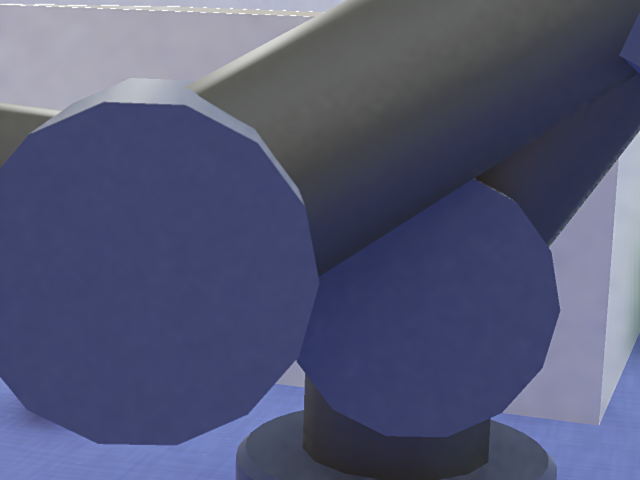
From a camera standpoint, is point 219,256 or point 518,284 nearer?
point 219,256

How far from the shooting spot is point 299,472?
1.836 feet

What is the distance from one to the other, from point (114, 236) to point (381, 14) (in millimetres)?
137

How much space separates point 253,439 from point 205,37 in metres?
0.286

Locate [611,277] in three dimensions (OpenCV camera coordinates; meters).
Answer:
(0.162, 0.021, 0.744)

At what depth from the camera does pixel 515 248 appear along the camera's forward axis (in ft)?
1.711

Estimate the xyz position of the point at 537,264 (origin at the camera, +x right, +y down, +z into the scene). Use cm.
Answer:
(8.5, 1.0, 52.3)

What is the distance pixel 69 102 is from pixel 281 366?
0.453 meters

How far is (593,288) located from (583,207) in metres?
0.045

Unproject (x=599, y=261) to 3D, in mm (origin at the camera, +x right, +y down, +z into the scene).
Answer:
(154, 12, 737)

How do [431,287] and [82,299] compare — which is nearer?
[82,299]

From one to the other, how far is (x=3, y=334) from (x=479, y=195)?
19.8 centimetres

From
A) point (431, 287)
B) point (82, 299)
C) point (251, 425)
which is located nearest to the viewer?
point (82, 299)

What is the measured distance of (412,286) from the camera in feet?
1.710

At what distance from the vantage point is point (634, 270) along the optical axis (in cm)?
88.3

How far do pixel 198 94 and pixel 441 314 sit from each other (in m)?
0.137

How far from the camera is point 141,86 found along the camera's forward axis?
467 mm

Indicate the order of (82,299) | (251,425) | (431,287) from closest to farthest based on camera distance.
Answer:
1. (82,299)
2. (431,287)
3. (251,425)

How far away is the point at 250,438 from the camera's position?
1.970ft

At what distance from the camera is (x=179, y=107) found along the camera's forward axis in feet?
1.304

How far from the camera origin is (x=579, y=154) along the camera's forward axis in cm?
53.8

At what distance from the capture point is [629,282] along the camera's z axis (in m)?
0.855
